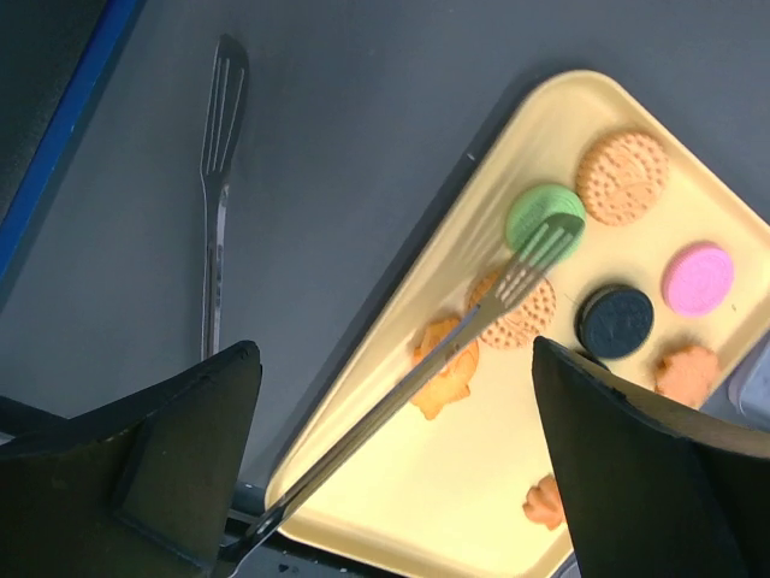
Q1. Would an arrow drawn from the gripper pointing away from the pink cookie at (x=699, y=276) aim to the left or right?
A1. left

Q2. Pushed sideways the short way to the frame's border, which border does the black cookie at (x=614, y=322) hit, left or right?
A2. right

